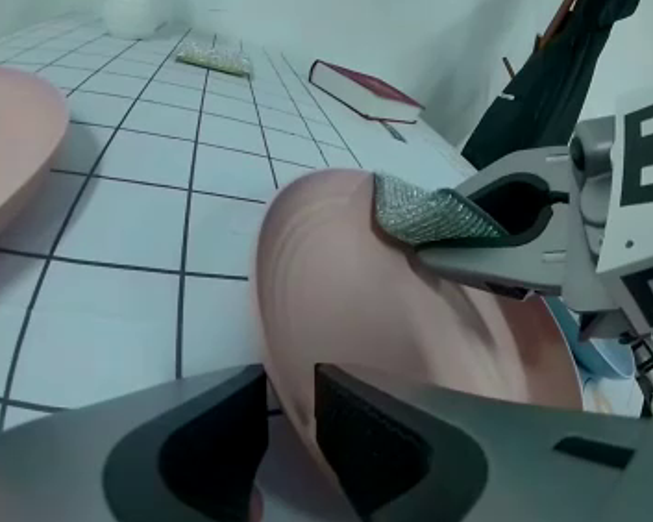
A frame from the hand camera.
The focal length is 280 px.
In terms of distance to the camera, between the spot at pixel (63, 380) and the spot at pixel (145, 69) the larger belongs to the spot at pixel (145, 69).
Of the spot at pixel (150, 130) and the spot at pixel (391, 348), the one nearer the lens is the spot at pixel (391, 348).
The estimated depth of the spot at pixel (418, 80) from the camera is 32.9 inches.
Measured from the camera, the spot at pixel (348, 248) is 6.9 inches away.
The 3D distance between the spot at pixel (348, 248) and the spot at pixel (63, 380) comes to 6.2 inches.
The image puts the spot at pixel (209, 2) at a depth of 19.7 inches.
